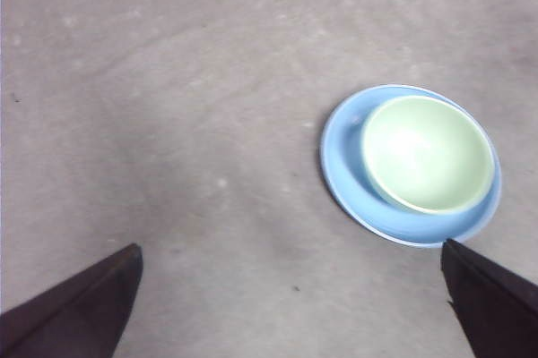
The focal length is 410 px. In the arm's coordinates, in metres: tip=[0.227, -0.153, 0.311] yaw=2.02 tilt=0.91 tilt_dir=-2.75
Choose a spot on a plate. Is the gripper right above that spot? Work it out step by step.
Plate: pixel (342, 156)
Spot straight below the gripper: (272, 355)
Offset right in the picture ≈ 0.076 m
Offset up in the picture ≈ 0.204 m
Picture right, in the arm's axes = (cos(yaw), sin(yaw)) = (cos(2.02), sin(2.02)) = (-0.434, 0.901)
Picture up, in the arm's axes = (-sin(yaw), cos(yaw)) = (-0.901, -0.434)
Move = offset right × picture right + offset up × picture up = 0.076 × (-0.434, 0.901) + 0.204 × (-0.901, -0.434) = (-0.217, -0.020) m
Goal = tip + move = (0.227, -0.153) + (-0.217, -0.020) = (0.010, -0.173) m
Distance to move = √((-0.217)² + (-0.020)²) = 0.218 m
Lined up (within 0.02 m)? 0.218 ≥ 0.02, so no
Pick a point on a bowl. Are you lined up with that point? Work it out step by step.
Bowl: pixel (428, 153)
Spot straight below the gripper: (272, 355)
Offset right in the picture ≈ 0.181 m
Offset up in the picture ≈ 0.216 m
Picture right, in the arm's axes = (cos(yaw), sin(yaw)) = (cos(2.02), sin(2.02)) = (-0.434, 0.901)
Picture up, in the arm's axes = (-sin(yaw), cos(yaw)) = (-0.901, -0.434)
Move = offset right × picture right + offset up × picture up = 0.181 × (-0.434, 0.901) + 0.216 × (-0.901, -0.434) = (-0.273, 0.069) m
Goal = tip + move = (0.227, -0.153) + (-0.273, 0.069) = (-0.046, -0.084) m
Distance to move = √((-0.273)² + 0.069²) = 0.282 m
Lined up (within 0.02 m)? 0.282 ≥ 0.02, so no
